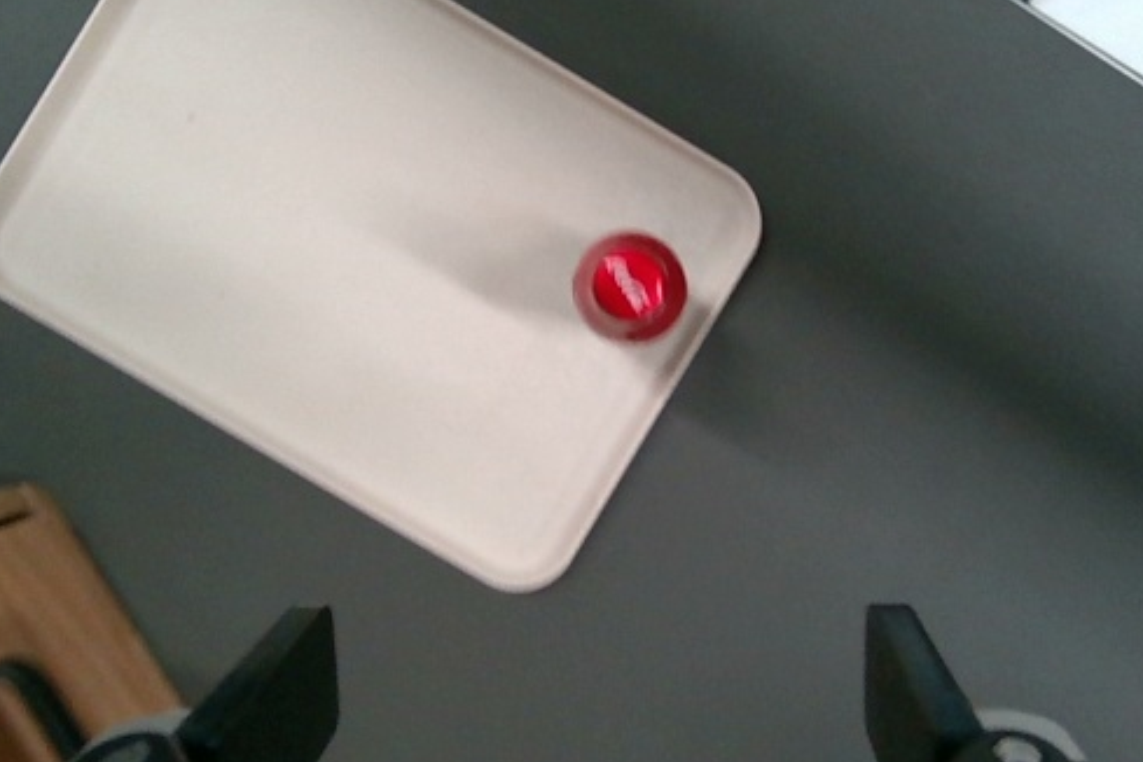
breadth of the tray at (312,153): 27 centimeters
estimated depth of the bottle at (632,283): 38 centimeters
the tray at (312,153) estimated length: 39 centimeters
